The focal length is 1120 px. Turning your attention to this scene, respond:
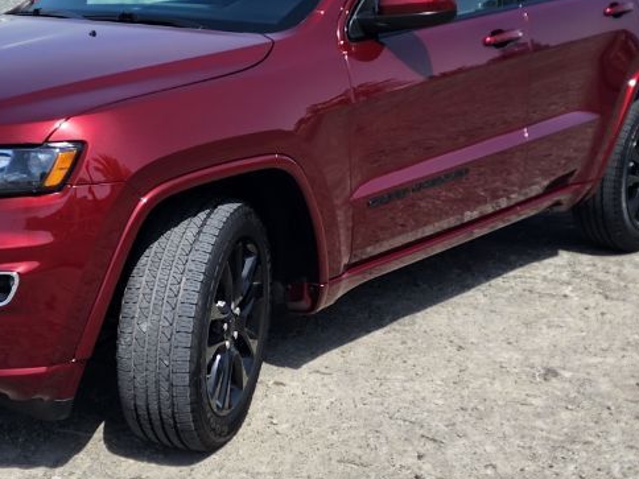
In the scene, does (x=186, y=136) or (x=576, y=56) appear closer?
(x=186, y=136)

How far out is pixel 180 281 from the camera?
3022 mm

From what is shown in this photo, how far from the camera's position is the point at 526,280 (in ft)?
16.4

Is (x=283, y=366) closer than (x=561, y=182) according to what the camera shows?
Yes

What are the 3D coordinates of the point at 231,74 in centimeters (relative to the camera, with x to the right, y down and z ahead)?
(-25, -47, 317)

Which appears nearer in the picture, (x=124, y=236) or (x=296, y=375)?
(x=124, y=236)

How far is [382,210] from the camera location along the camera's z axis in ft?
12.3

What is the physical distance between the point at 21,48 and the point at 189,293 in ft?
3.16

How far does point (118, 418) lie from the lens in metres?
3.60

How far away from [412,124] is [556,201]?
47.9 inches

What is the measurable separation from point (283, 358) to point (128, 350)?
1136mm

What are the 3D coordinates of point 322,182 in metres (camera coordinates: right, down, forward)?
(0.01, -0.18, 3.44)

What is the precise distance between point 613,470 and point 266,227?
1264mm

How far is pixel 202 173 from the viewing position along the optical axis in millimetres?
3045

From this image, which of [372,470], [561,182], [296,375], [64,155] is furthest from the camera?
[561,182]

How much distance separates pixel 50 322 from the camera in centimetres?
286

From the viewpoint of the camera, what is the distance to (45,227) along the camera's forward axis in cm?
276

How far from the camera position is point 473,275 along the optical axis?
5087 mm

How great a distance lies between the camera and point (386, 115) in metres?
3.67

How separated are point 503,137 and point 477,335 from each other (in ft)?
2.50

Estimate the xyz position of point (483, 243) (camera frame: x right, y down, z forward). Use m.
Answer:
(0.81, 0.02, 5.60)

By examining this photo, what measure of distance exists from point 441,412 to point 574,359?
0.70 m

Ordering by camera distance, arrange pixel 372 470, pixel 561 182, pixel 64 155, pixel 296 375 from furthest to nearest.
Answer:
pixel 561 182 > pixel 296 375 > pixel 372 470 > pixel 64 155
